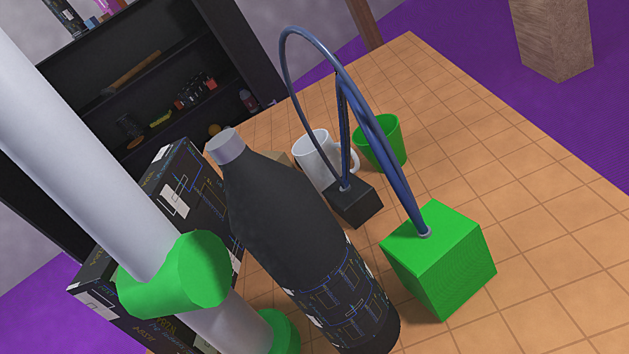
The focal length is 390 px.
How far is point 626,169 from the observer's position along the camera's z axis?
4.306ft

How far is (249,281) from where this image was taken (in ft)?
2.186

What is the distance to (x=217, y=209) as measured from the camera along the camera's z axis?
2.315 ft

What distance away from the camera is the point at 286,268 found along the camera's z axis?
35.8 cm

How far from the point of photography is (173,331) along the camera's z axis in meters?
0.521

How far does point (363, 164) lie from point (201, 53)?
1.487 m

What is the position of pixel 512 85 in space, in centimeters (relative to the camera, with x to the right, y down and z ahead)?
(99.7, -46.0, 196.1)

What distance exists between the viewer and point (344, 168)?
62.7cm

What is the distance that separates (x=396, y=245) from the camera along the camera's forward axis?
0.444m

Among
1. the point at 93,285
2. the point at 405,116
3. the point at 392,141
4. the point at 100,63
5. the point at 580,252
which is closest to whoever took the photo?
the point at 580,252

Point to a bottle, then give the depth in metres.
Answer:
[304, 248], 0.349 metres

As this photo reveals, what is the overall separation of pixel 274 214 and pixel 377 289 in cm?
17.4

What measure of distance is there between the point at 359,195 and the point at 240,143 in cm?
32.3

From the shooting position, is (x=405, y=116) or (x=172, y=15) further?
(x=172, y=15)

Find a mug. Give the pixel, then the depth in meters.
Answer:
(316,162), 0.681 meters

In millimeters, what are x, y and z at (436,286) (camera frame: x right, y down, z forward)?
(131, 117, 418)

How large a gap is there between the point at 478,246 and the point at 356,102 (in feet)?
0.674

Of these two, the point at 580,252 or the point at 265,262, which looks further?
the point at 580,252

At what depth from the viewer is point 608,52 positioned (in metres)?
1.795
